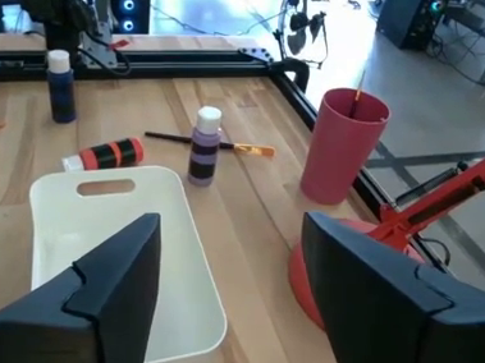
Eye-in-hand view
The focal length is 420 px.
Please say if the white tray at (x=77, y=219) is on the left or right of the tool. Easy: left.
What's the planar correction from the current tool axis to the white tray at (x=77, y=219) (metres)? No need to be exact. It's 0.14 m left and 0.15 m down.
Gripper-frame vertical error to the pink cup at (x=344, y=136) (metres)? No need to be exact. It's 0.08 m down.
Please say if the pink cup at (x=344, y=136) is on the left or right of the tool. Easy: right.
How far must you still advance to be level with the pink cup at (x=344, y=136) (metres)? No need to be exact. Still 0.34 m.
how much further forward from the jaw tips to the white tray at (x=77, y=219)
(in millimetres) Close to 280 mm.
